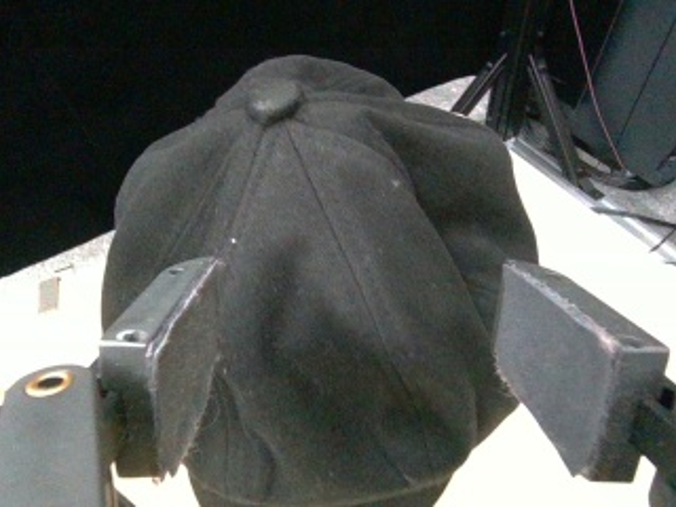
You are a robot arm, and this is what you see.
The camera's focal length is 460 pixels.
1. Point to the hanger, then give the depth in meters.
There isn't a hanger in this view.
2. Estimate how far pixel (674, 476) lies from pixel (636, 396) in the physical scene. Reply in plain English.
Roughly 0.011 metres.
3. Find the cap. Give the pixel, then the depth in meters.
(320, 231), 0.158 metres
4. Report the depth value at pixel (408, 49). Reply in plain English.
Roughly 1.293 metres from the viewpoint.
